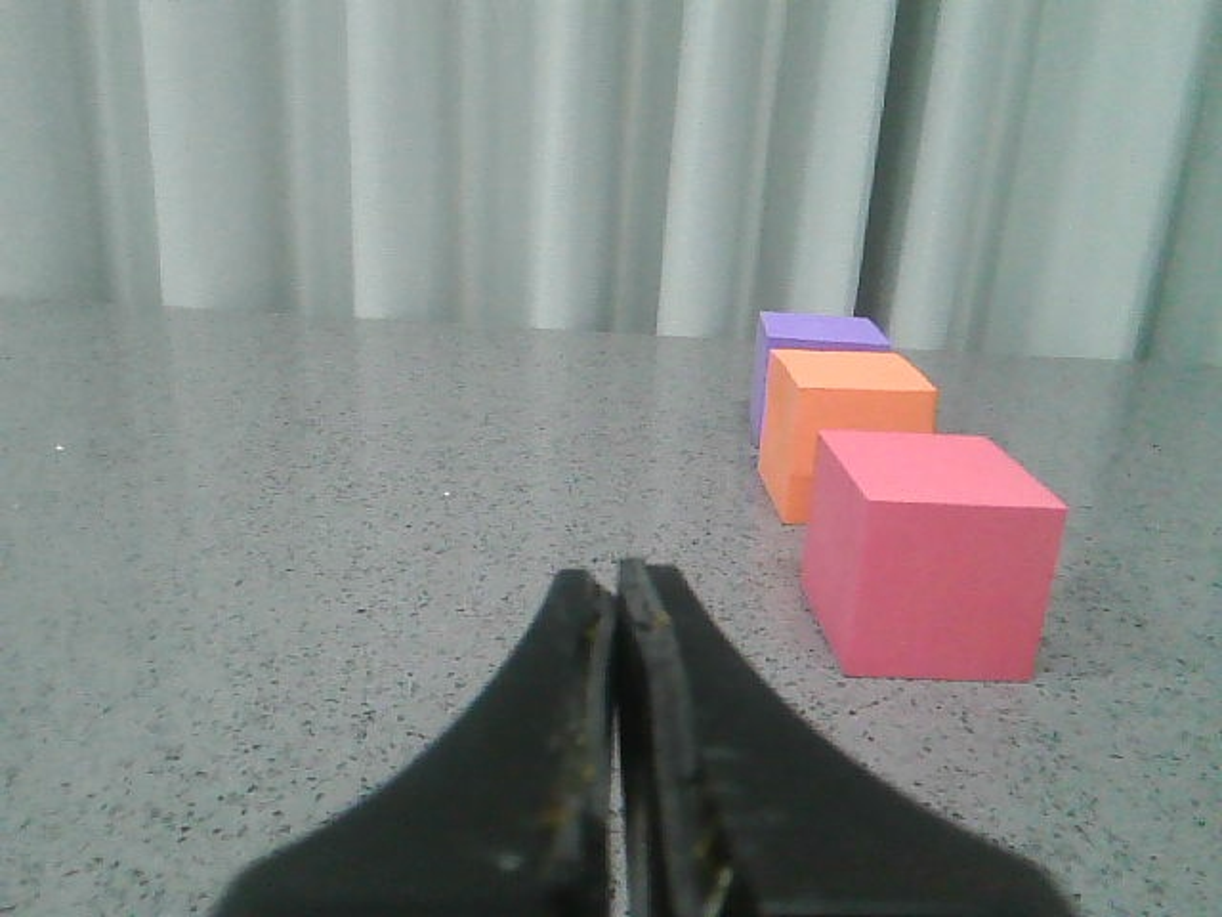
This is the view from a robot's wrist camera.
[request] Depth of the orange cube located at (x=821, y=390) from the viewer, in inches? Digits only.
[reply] 14.9
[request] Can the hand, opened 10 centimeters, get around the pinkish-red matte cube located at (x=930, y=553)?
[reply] yep
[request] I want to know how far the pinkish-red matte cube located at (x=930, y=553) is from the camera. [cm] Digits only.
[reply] 28.0
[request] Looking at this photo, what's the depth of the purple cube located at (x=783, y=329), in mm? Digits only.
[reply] 480
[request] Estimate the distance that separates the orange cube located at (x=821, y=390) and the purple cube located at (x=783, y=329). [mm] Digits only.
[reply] 107
